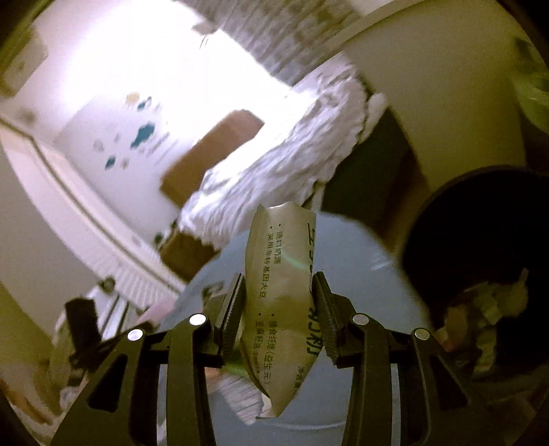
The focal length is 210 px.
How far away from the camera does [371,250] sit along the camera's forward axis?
195 mm

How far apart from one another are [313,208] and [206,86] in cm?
268.0

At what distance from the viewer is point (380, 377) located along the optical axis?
4.7cm

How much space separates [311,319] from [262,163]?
1.492m

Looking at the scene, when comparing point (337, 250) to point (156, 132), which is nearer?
point (337, 250)

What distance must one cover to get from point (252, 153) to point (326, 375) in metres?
2.038

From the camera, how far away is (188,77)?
214.1 centimetres

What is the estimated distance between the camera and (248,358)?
0.091m

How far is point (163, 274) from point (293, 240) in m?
1.855

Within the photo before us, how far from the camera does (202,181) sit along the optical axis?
2264mm

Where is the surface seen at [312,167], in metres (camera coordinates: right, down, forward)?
(0.126, -0.210, 0.704)

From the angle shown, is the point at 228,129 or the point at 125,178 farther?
the point at 228,129

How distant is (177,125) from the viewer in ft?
7.440

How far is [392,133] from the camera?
815 millimetres

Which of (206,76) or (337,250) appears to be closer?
(337,250)

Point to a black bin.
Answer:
[480,213]

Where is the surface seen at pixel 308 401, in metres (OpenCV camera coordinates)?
(0.027, 0.142, 0.130)

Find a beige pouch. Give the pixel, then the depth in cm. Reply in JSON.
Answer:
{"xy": [284, 240], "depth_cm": 12.3}

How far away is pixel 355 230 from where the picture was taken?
0.759ft
